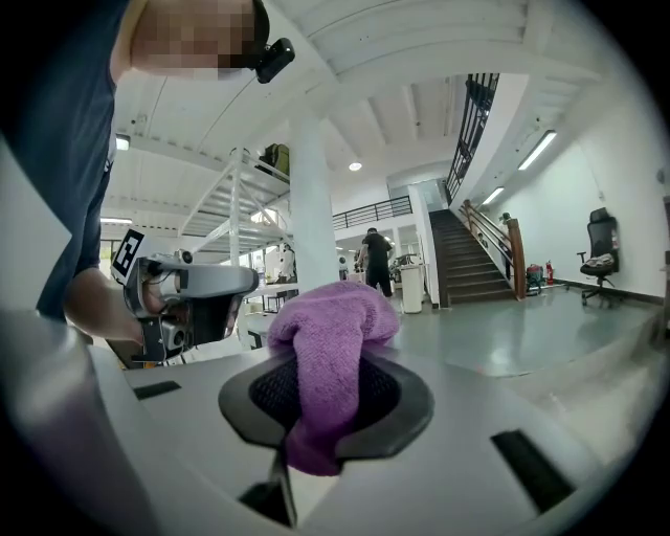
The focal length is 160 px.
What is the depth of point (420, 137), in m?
5.159
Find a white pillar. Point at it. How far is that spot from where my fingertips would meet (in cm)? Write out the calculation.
Where the fingertips would meet: at (323, 339), depth ≈ 10.7 cm
White pillar: at (310, 184), depth ≈ 107.0 cm
Forward = object depth - fingertip depth = 107.0 - 10.7 = 96.3 cm
Right of the fingertips ≈ -15.7 cm
Down from the fingertips ≈ -63.4 cm
Straight-line distance = √(forward² + right² + down²) = √(96.3² + (-15.7)² + (-63.4)²) = 116.4 cm
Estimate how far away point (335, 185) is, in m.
7.494
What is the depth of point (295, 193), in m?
1.105
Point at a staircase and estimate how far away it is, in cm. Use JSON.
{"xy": [468, 276], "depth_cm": 242.6}
